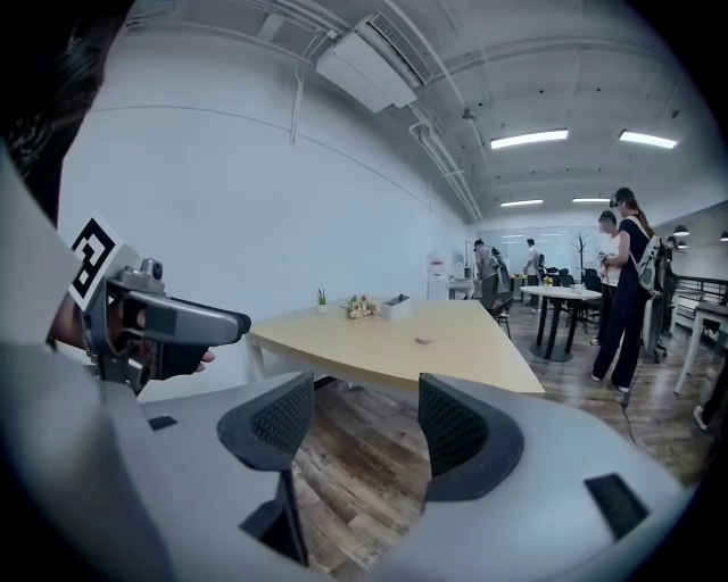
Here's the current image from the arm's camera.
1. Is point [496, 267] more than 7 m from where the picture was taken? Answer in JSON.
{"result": false}
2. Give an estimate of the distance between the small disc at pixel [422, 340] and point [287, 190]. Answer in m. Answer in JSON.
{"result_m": 1.31}
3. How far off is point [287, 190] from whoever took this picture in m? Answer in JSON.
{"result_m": 1.11}
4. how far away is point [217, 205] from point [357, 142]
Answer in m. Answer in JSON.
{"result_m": 1.64}
